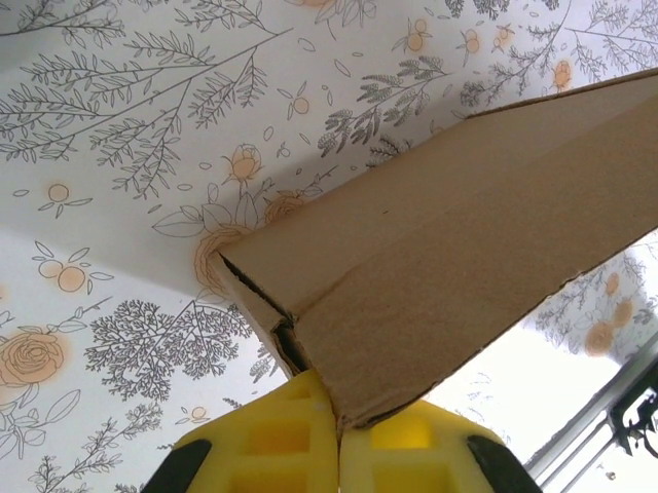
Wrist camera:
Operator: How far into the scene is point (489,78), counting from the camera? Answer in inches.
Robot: 11.2
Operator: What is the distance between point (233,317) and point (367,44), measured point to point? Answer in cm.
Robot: 18.3
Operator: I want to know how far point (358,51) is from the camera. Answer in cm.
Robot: 24.0
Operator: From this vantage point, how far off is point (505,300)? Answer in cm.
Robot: 8.6
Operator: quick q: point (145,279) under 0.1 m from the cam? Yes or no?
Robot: No.
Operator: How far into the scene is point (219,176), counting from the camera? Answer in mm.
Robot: 218
